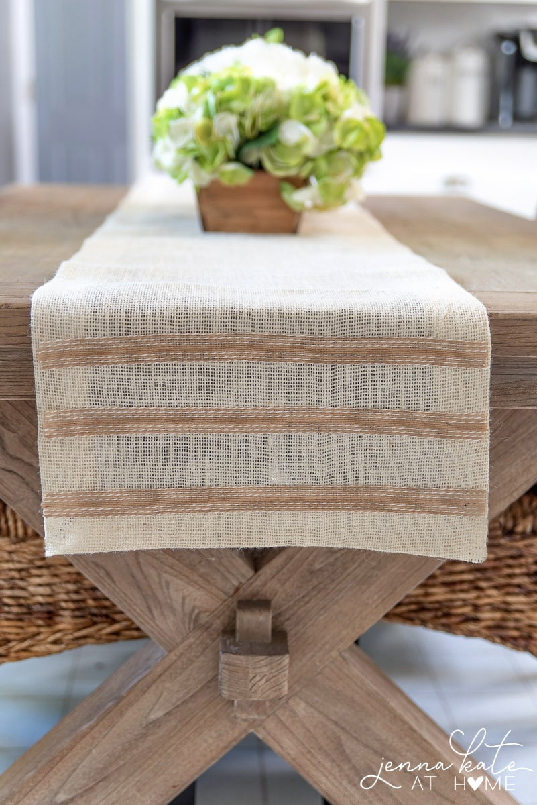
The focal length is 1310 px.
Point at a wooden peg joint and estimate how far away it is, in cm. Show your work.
Location: (253, 660)
Opposite edges: (250, 717), (255, 601)
Span in pixels = √((255 − 250)² + (717 − 601)²) = 116 px
True span ≈ 11.8 cm
Distance from the camera = focal length × true span ÷ span in pixels = 1310 × 11.8 ÷ 116 = 133.3 cm
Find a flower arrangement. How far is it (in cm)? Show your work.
Location: (267, 122)
Opposite edges: (157, 106), (381, 140)
Span in pixels = √((381 − 157)² + (140 − 106)²) = 227 px
True span ≈ 26.7 cm
Distance from the camera = focal length × true span ÷ span in pixels = 1310 × 26.7 ÷ 227 = 154.1 cm
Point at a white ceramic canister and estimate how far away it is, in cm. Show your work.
Location: (469, 88)
Opposite edges: (468, 128), (470, 45)
Span in pixels = √((470 − 468)² + (128 − 45)²) = 83 px
True span ≈ 22.4 cm
Distance from the camera = focal length × true span ÷ span in pixels = 1310 × 22.4 ÷ 83 = 353.5 cm
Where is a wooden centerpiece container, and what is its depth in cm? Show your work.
Location: (249, 206)
Opposite edges: (199, 206), (299, 212)
Span in pixels = √((299 − 199)² + (212 − 206)²) = 100 px
True span ≈ 12.2 cm
Distance from the camera = focal length × true span ÷ span in pixels = 1310 × 12.2 ÷ 100 = 159.8 cm
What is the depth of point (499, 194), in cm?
359.4
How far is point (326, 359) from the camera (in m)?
1.18
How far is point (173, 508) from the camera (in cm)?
121.1
